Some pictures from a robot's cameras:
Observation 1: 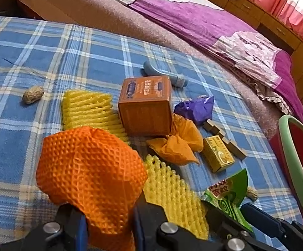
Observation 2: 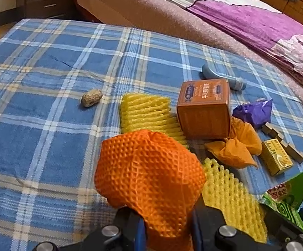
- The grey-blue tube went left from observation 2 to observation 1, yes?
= yes
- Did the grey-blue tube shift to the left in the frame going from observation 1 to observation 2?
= no
